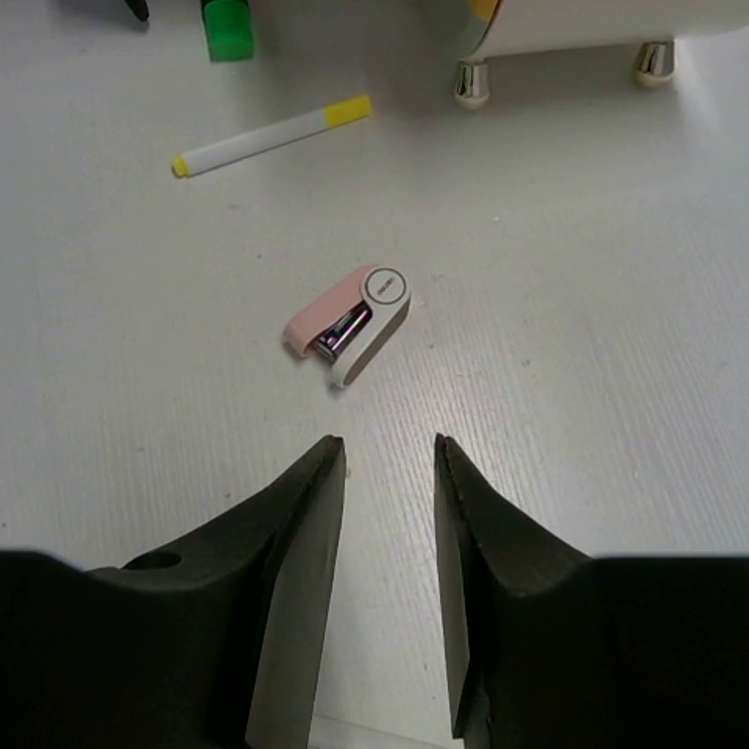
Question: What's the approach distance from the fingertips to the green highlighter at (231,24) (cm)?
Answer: Around 32 cm to go.

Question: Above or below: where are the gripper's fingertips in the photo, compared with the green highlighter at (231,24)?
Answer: In the photo, the gripper's fingertips are below the green highlighter at (231,24).

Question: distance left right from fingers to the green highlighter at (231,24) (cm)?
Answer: Looks like 11 cm left.

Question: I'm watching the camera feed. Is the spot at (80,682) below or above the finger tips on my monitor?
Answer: The spot at (80,682) appears below the finger tips in the image.

